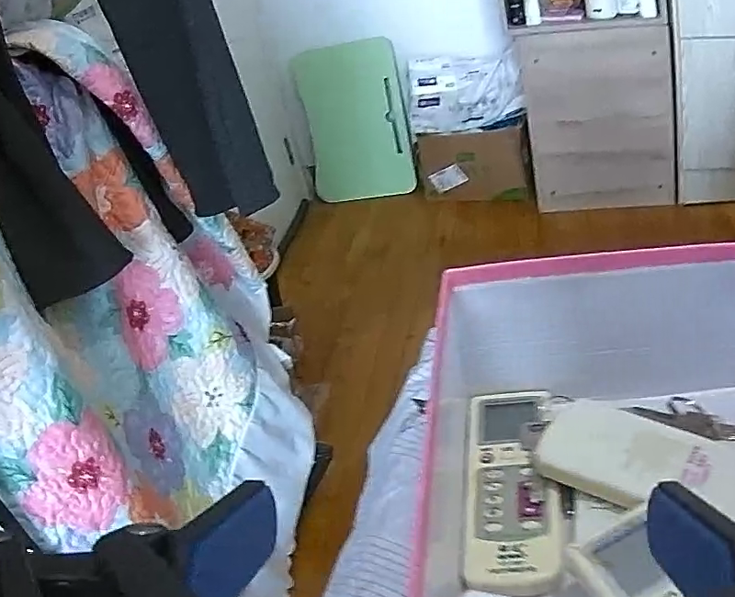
Q1. Find the distance between the point at (325, 14) and the camera. Measure in m.
A1. 2.16 metres

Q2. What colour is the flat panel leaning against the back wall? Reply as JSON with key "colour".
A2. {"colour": "light green"}

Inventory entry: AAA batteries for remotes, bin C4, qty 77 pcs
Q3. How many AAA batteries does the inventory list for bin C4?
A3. 77 pcs

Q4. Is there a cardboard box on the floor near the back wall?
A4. Yes, beside the cabinet.

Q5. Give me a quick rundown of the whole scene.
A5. It's an indoor room with a wooden floor, with a floral quilt and dark clothing hanging on the left. An open box with a pink rim sits at the lower right, holding remotes and other bits. Along the back wall there's a green panel, a cardboard box with plastic-wrapped packs on top, and a wood-look cabinet.

